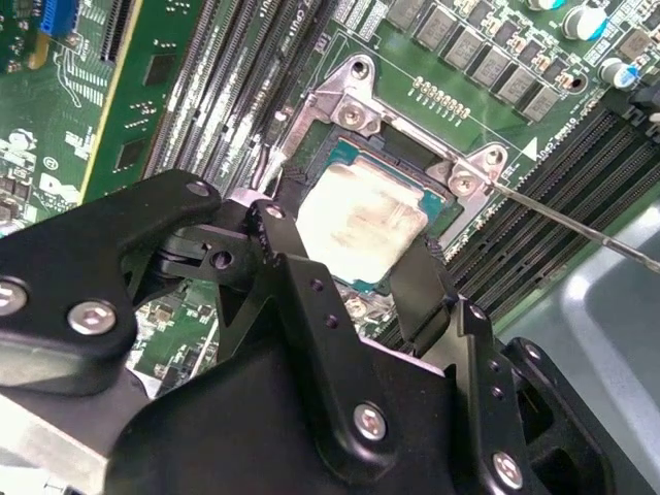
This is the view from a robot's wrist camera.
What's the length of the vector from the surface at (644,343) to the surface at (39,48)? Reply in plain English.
Going straight from the surface at (644,343) to the surface at (39,48) covers 21.5 centimetres.

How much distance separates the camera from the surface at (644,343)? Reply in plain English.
The depth at the surface at (644,343) is 13.6 centimetres.

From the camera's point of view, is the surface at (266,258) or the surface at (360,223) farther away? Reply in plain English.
For the surface at (360,223) versus the surface at (266,258), the deeper object is the surface at (360,223).

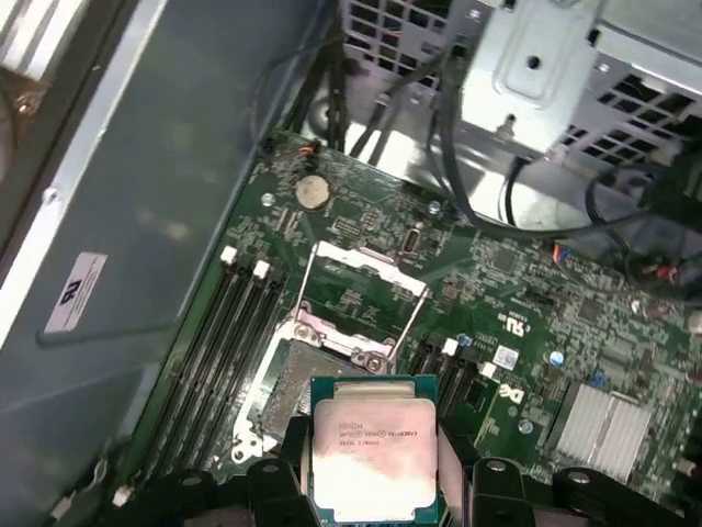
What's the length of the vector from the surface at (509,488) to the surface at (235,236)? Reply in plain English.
Going straight from the surface at (509,488) to the surface at (235,236) covers 20.7 centimetres.

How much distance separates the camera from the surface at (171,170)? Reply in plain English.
The depth at the surface at (171,170) is 17.9 centimetres.

